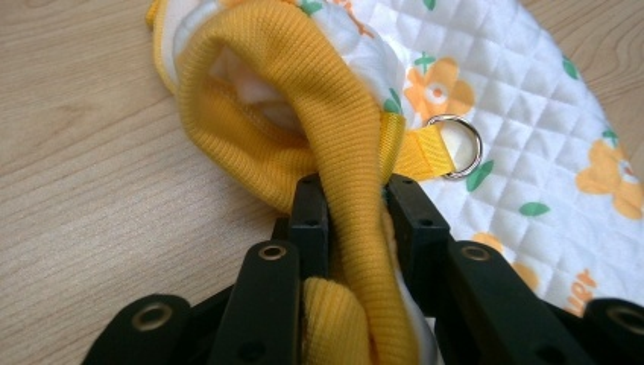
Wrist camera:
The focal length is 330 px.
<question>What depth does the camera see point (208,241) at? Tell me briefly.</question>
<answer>Around 0.109 meters.</answer>
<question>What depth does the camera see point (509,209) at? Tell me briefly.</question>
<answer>Around 0.112 meters.</answer>
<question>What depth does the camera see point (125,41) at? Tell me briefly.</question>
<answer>Around 0.131 meters.</answer>
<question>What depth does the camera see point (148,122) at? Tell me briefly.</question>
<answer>Around 0.120 meters.</answer>
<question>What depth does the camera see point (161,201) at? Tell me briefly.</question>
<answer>Around 0.111 meters.</answer>
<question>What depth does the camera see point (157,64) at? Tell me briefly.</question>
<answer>Around 0.124 meters.</answer>
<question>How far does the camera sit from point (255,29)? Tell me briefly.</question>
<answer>Roughly 0.074 meters.</answer>
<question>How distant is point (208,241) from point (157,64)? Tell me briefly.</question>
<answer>approx 0.070 meters</answer>
